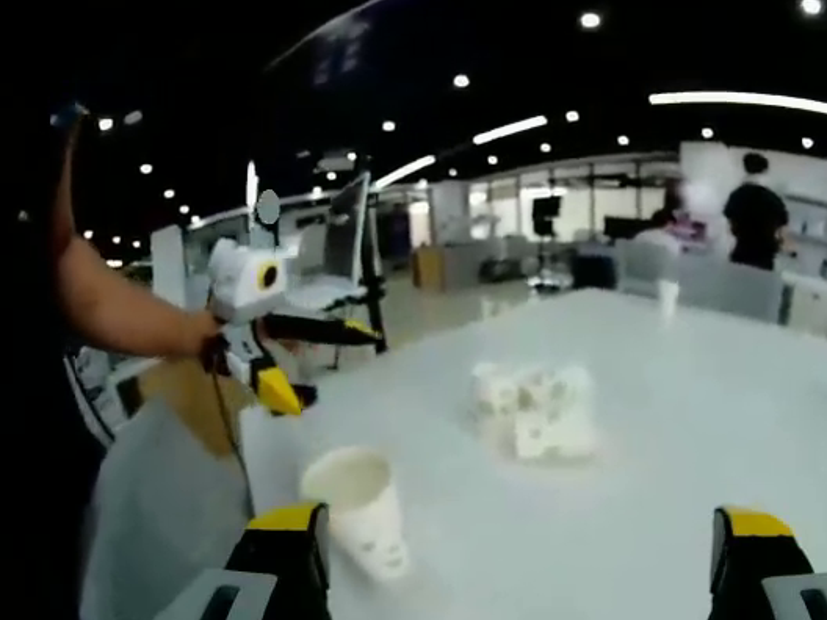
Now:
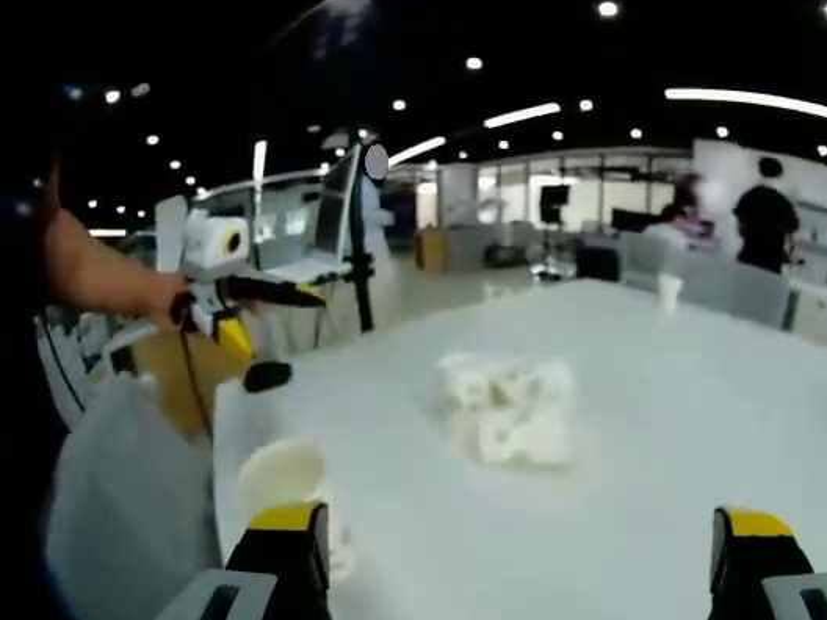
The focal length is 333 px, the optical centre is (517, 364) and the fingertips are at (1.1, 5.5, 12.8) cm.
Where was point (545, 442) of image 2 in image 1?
[574, 437]
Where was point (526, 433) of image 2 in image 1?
[557, 430]
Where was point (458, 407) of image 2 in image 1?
[490, 411]
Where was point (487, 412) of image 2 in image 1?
[518, 414]
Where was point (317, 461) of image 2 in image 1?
[382, 466]
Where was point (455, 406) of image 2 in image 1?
[487, 410]
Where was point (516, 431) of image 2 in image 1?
[548, 428]
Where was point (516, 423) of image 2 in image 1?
[548, 421]
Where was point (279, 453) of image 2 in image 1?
[341, 461]
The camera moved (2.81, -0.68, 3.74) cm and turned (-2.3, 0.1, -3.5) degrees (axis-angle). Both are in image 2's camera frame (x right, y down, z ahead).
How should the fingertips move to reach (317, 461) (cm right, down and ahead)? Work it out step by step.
Same point in image 1: (382, 466)
Lens distortion: too large to triangulate
Depth by eye ≈ 18.3 cm
Right of the camera ≈ -13.2 cm
Down from the camera ≈ 6.4 cm
Offset = (right, down, depth) - fingertips = (-13.2, 6.4, 18.3) - (1.1, 5.5, 12.8) = (-14.3, 0.9, 5.5) cm
Between the fingers? no
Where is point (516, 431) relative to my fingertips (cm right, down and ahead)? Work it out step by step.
Same point in image 1: (548, 428)
Lens distortion: small
Corrected for the turn = (548, 428) rotated by (2.3, -0.1, 3.5) degrees = (544, 416)
Shift in x = 544 - 516 = 28 px
Pixels from centre = 544 - 517 = 27 px
Depth = (focal length · move right - pixels from centre · move ahead) / shift = (333 · 2.81 - 27 · 3.74) / 28 = (935.73 - 100.98) / 28 = 834.75 / 28 = 29.8 cm
Right of the camera ≈ -0.2 cm
Down from the camera ≈ 6.1 cm
Offset = (right, down, depth) - fingertips = (-0.2, 6.1, 29.8) - (1.1, 5.5, 12.8) = (-1.3, 0.6, 17.0) cm
Between the fingers? no
